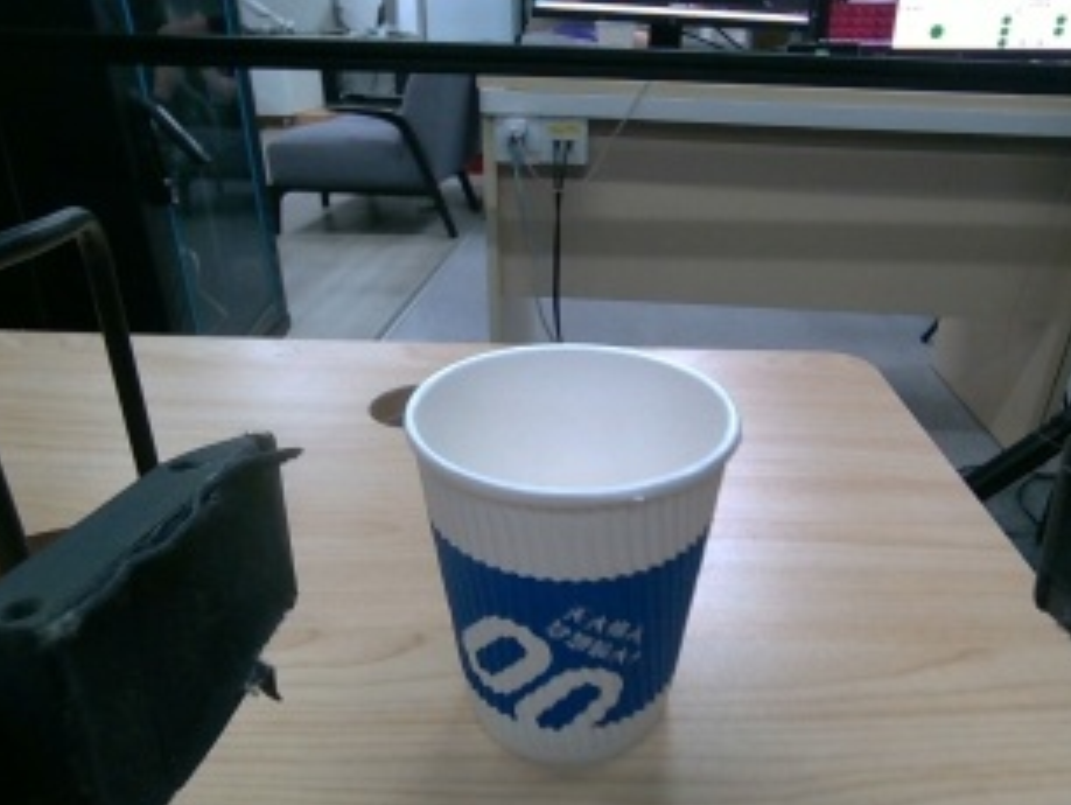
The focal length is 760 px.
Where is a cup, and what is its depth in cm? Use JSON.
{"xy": [568, 551], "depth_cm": 15.7}
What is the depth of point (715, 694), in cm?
22.3
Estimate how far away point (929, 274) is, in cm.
152.2
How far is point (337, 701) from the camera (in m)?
0.22
